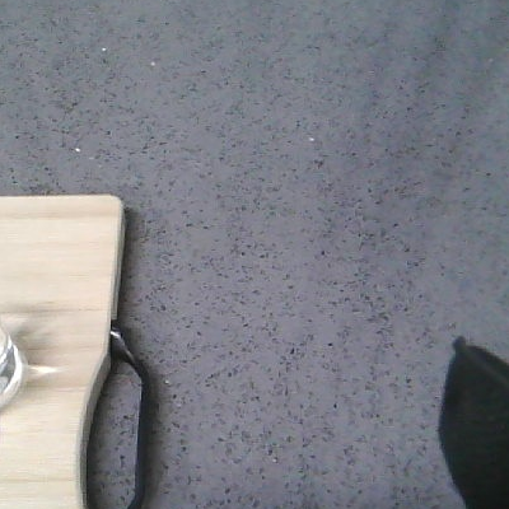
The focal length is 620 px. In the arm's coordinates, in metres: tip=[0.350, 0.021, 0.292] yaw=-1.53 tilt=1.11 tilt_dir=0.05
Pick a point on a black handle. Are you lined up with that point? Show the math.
Black handle: at (143, 434)
Going straight down, the gripper lands: below the picture
Offset right in the picture ≈ -0.041 m
Offset up in the picture ≈ 0.067 m
Picture right, in the arm's axes = (cos(yaw), sin(yaw)) = (cos(-1.53), sin(-1.53)) = (0.041, -0.999)
Picture up, in the arm's axes = (-sin(yaw), cos(yaw)) = (0.999, 0.041)
Move = offset right × picture right + offset up × picture up = -0.041 × (0.041, -0.999) + 0.067 × (0.999, 0.041) = (0.065, 0.044) m
Target = tip + move = (0.350, 0.021) + (0.065, 0.044) = (0.415, 0.065) m
Length of the move = √(0.065² + 0.044²) = 0.078 m
Lined up (within 0.02 m)? 0.078 ≥ 0.02, so no
